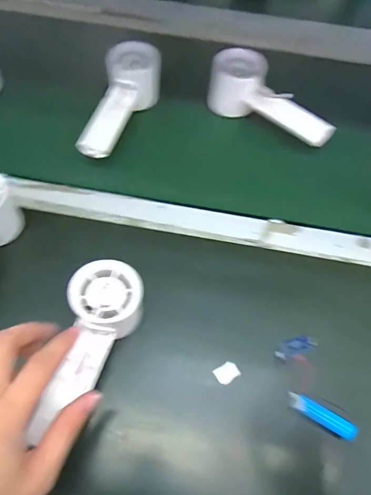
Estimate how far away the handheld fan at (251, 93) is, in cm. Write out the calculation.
Endpoints: (208, 86), (335, 130)
Actual size ≈ 16.4 cm
Size in the image = √((335 − 208)² + (130 − 86)²) = 134 px
Focal length ≈ 360 px
Distance = focal length × actual size ÷ size in the image = 360 × 16.4 ÷ 134 = 44.1 cm
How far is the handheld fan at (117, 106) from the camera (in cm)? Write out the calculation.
Endpoints: (144, 42), (104, 158)
Actual size ≈ 14.9 cm
Size in the image = √((144 − 104)² + (158 − 42)²) = 123 px
Distance = focal length × actual size ÷ size in the image = 360 × 14.9 ÷ 123 = 43.6 cm
